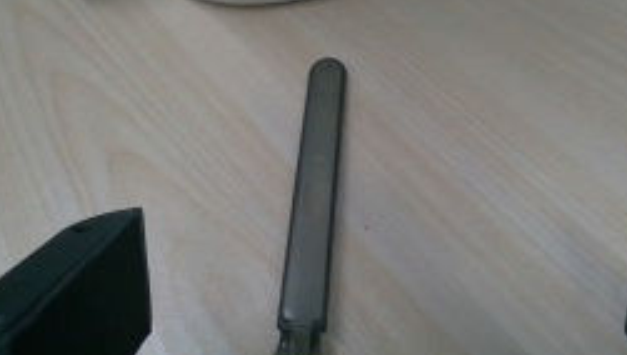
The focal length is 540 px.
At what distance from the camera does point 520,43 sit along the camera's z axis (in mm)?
162

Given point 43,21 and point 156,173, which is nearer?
point 156,173

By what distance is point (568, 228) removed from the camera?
0.129 metres

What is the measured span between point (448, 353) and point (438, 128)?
0.201ft

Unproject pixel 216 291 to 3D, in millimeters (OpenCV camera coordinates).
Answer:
(-23, 27, 130)

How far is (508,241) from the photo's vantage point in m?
0.129

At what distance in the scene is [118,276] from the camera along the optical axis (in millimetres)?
74

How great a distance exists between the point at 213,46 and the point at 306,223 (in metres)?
0.075

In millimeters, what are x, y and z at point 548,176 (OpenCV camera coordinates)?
(60, 0, 137)

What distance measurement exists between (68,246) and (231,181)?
0.253 feet

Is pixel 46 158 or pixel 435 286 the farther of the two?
pixel 46 158

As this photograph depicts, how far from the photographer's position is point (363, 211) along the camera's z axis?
138mm

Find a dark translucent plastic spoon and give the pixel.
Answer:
(306, 306)

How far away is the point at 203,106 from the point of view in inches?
6.39

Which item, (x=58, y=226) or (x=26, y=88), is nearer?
(x=58, y=226)

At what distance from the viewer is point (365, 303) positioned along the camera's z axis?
12.5cm

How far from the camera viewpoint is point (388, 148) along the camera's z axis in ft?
0.482

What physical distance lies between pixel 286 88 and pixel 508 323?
9.0 centimetres
